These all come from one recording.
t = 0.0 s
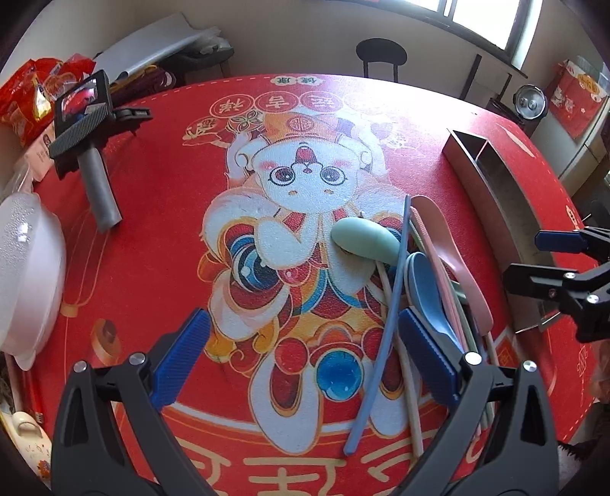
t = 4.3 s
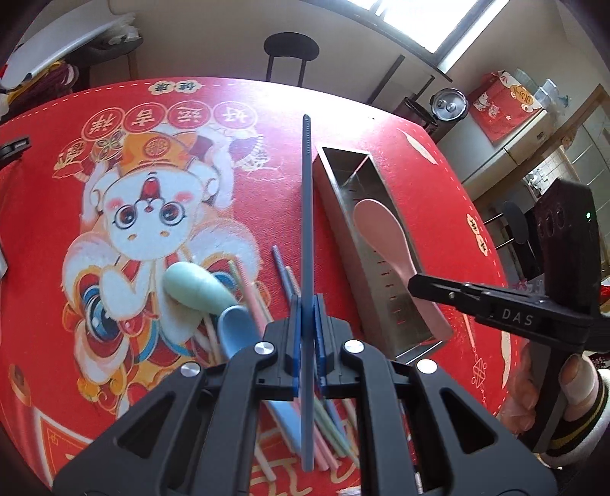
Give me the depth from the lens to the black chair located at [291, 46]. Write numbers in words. six hundred fifty-seven millimetres
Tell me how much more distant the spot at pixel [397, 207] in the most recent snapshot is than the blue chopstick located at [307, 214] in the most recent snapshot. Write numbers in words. one hundred seventy-one millimetres
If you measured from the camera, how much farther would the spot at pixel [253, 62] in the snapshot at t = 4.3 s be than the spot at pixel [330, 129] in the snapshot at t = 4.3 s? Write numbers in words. four hundred eighty-three millimetres
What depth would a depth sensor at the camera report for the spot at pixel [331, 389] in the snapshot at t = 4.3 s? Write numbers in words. sixty-eight millimetres
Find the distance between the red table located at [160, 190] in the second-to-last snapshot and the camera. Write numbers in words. two hundred twenty-eight millimetres
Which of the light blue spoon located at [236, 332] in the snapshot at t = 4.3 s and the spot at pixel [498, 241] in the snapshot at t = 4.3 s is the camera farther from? the spot at pixel [498, 241] in the snapshot at t = 4.3 s
